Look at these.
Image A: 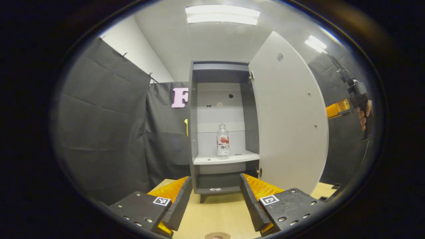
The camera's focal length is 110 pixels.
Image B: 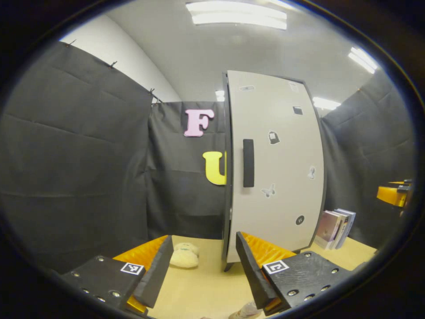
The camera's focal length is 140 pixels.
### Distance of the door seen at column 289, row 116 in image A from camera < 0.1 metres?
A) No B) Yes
A

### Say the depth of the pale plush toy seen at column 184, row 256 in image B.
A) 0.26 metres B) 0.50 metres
B

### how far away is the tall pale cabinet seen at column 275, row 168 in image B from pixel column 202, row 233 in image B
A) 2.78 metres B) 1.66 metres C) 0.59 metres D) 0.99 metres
D

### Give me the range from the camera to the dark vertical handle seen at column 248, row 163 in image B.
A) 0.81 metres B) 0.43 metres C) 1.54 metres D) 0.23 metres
B

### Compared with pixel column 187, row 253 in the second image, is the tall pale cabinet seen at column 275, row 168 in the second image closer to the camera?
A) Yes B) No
A

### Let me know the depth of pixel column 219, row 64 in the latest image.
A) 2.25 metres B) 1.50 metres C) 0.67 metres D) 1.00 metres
A

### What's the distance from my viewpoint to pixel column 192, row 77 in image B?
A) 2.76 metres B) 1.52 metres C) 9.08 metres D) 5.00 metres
A

